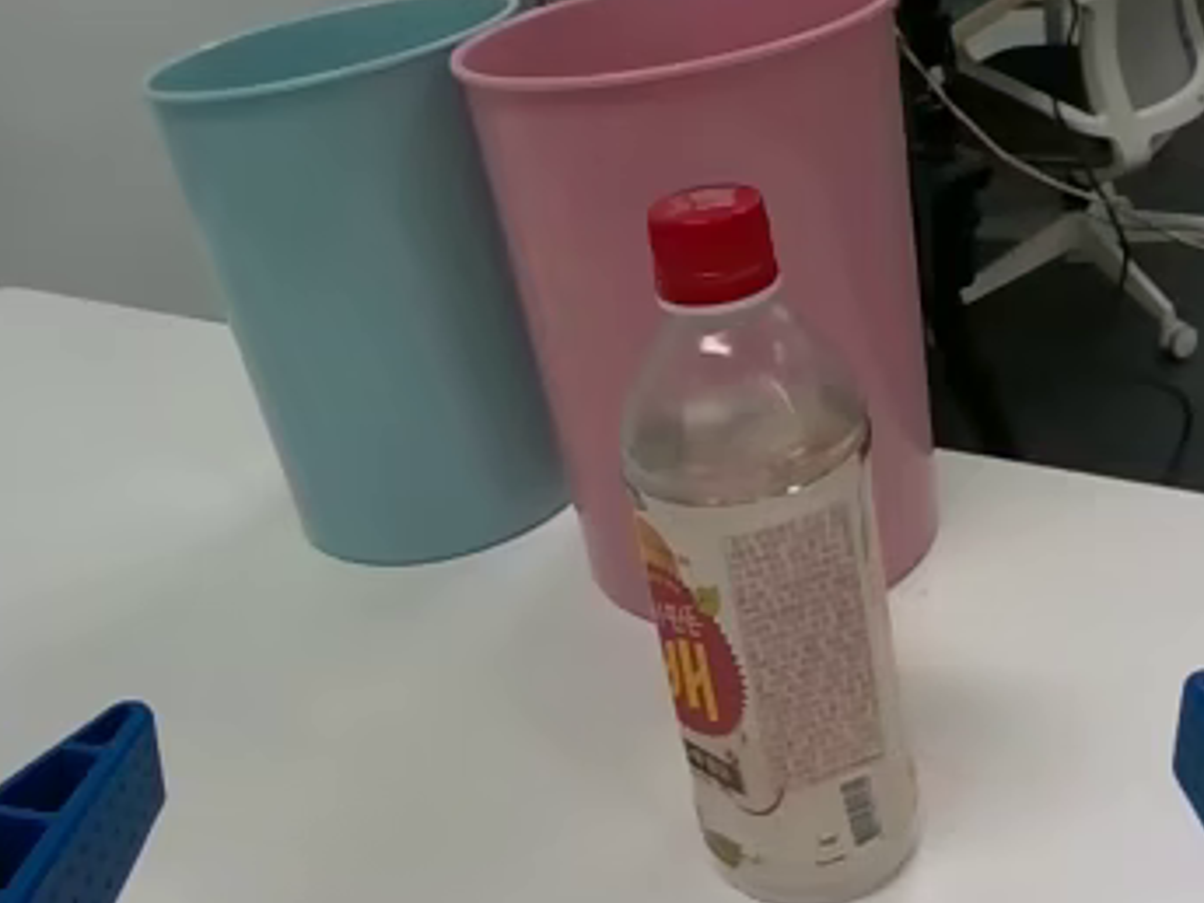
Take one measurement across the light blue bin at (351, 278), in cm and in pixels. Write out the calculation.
Actual size ≈ 26.5 cm
Edge pixels: (325, 15), (429, 561)
Size in pixels = √((429 - 325)² + (561 - 15)²) = 556 px
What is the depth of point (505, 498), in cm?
60.9
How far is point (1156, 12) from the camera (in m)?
2.381
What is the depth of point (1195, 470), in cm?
203.2
